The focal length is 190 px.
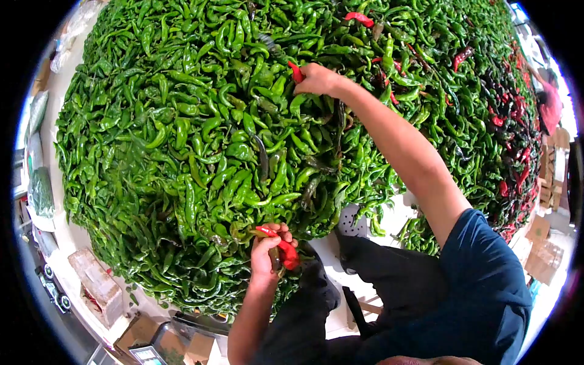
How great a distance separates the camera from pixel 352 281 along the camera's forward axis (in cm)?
64.0

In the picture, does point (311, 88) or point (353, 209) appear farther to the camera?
point (353, 209)

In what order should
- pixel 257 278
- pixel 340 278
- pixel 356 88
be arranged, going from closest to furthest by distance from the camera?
pixel 356 88, pixel 257 278, pixel 340 278

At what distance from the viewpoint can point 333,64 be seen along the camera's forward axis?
40.5 cm

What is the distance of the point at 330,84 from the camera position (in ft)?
1.058

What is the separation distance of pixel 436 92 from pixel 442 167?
12.65 inches

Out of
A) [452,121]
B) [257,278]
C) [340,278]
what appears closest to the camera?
[257,278]

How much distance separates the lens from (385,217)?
59.8cm

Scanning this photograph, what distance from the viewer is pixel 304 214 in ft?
1.786

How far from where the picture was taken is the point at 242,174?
16.59 inches

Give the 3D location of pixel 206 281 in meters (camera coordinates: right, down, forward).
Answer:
(-0.231, 0.244, 0.384)

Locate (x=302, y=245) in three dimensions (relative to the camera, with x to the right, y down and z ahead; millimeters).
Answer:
(17, 209, 612)

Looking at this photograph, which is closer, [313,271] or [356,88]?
[356,88]

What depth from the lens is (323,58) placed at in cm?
39.8

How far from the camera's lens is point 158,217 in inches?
13.83

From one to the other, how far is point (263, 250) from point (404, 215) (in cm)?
53.5

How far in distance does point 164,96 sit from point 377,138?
523 mm

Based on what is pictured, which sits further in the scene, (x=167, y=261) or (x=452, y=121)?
(x=452, y=121)

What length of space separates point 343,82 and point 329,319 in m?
0.842

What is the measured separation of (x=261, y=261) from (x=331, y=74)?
39.7 centimetres

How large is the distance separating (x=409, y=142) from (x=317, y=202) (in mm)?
307

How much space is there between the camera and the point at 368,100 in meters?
0.296

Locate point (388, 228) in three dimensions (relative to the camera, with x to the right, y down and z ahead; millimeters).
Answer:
(333, 161, 609)
